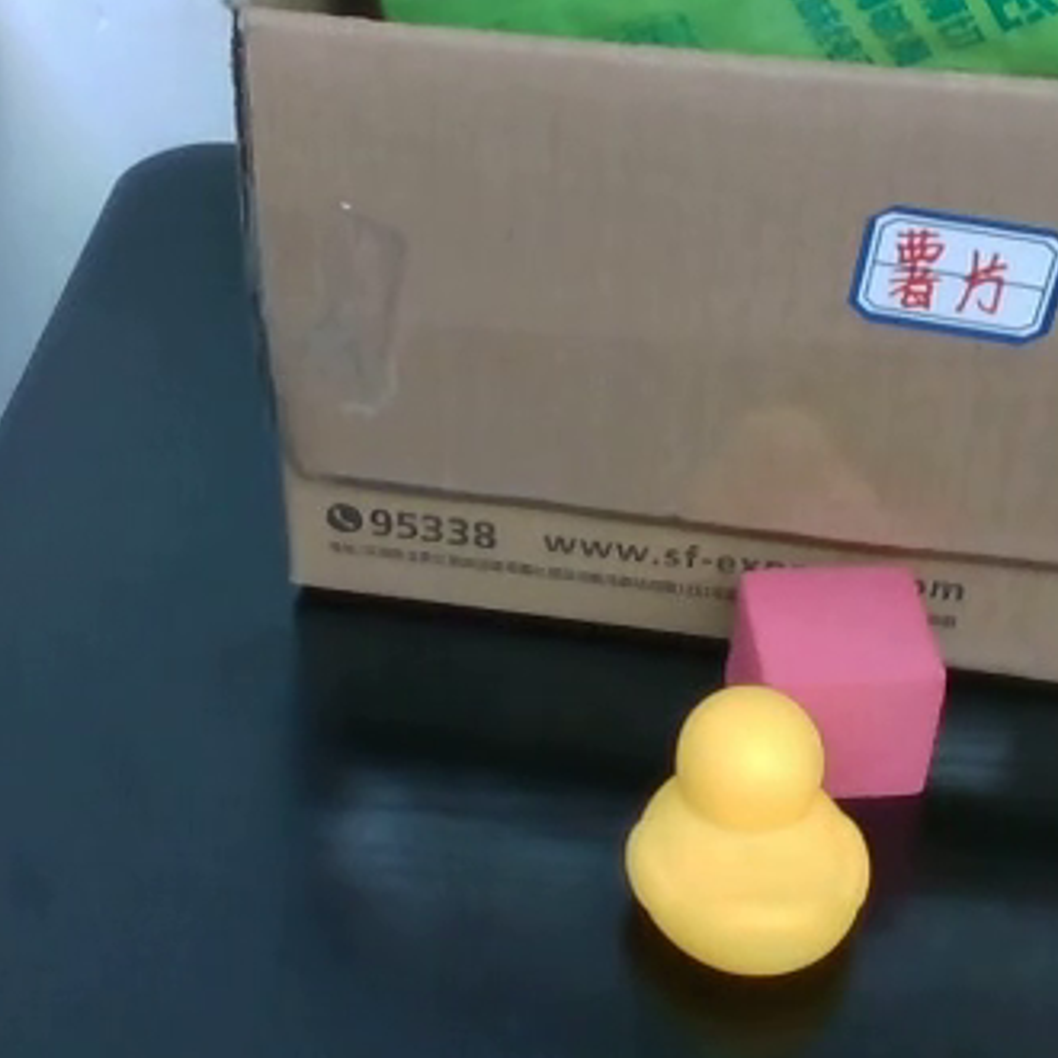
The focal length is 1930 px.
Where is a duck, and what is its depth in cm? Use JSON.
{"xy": [748, 870], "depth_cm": 36.5}
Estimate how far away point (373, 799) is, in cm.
40.4
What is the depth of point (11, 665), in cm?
43.4
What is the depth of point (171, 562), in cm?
46.2
